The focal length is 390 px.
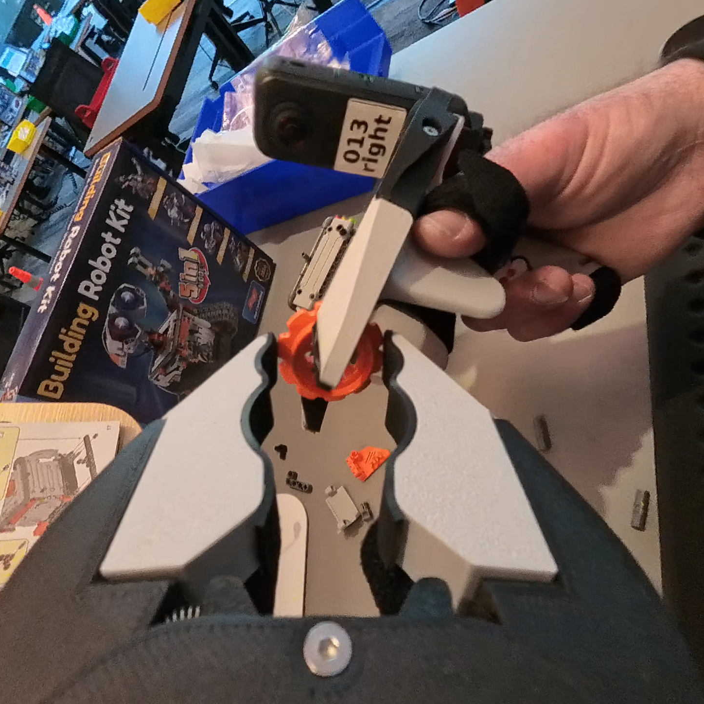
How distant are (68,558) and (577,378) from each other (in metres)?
0.33

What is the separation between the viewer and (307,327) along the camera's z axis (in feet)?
0.44

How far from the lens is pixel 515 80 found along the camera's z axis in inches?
17.68

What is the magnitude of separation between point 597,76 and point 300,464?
0.47 m

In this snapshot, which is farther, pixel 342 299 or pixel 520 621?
pixel 342 299

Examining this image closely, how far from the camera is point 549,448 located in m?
0.30

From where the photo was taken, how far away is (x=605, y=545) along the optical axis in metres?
0.07

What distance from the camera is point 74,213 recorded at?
37.6cm

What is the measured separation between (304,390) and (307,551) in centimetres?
29.0

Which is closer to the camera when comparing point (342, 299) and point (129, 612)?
point (129, 612)

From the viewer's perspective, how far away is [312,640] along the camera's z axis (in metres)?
0.05

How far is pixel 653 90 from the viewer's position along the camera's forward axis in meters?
0.16

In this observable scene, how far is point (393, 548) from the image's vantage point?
0.07 m

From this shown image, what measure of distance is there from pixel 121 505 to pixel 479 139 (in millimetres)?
226

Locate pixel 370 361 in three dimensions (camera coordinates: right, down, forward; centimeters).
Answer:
(0.6, 0.4, 13.8)

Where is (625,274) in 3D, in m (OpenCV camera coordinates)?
(0.125, -0.034, 0.192)

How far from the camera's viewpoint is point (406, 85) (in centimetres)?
21.0

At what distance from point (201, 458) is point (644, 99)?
19.7 centimetres

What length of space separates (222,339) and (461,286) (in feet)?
1.27

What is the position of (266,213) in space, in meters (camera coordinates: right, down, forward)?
(-0.124, -0.192, 0.561)
